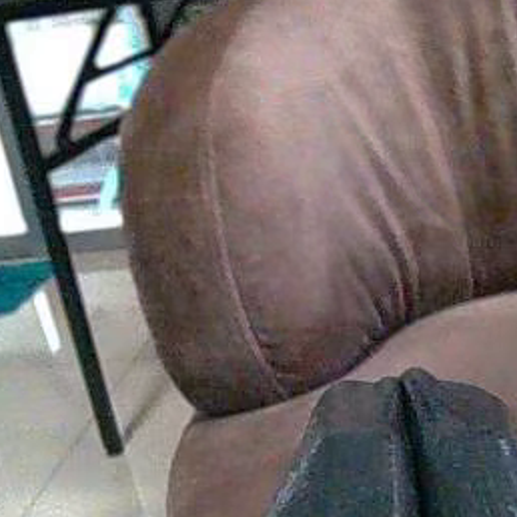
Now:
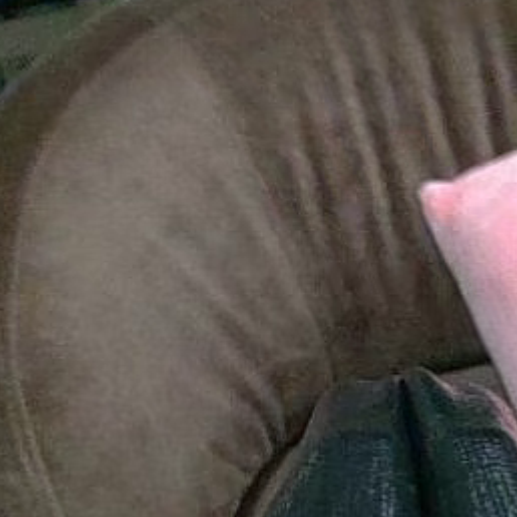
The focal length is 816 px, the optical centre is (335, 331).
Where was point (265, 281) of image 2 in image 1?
[418, 149]
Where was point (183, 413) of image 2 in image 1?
[332, 216]
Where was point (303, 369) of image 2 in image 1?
[441, 236]
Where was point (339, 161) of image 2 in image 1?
[493, 63]
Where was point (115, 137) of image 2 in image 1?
[314, 7]
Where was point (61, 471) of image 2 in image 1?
[228, 201]
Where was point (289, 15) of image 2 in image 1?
out of view
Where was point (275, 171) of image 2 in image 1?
[438, 63]
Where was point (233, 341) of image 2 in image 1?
[383, 186]
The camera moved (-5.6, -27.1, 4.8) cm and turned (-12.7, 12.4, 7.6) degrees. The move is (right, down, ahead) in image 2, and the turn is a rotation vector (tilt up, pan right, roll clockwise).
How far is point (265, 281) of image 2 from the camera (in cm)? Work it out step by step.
In image 1: (418, 149)
Lens distortion: small
Without the rotation = (418, 149) rotated by (12.7, -12.4, -7.6) degrees = (200, -54)
Disparity in y = -54 - 281 = -335 px
Pixels from centre = -54 - 331 = -385 px
Depth = (focal length * move down - pixels from centre * move ahead) / disparity = (816 * (-27.1) - (-385) * 4.8) / (-335) = (-22113.6 - (-1848)) / (-335) = -20265.6 / (-335) = 60.5 cm
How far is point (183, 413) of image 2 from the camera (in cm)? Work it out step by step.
In image 1: (332, 216)
Lens distortion: small
Without the rotation = (332, 216) rotated by (12.7, -12.4, -7.6) degrees = (117, 30)
Disparity in y = 30 - 413 = -383 px
Pixels from centre = 30 - 331 = -301 px
Depth = (focal length * move down - pixels from centre * move ahead) / disparity = (816 * (-27.1) - (-301) * 4.8) / (-383) = (-22113.6 - (-1444.8)) / (-383) = -20668.8 / (-383) = 54.0 cm
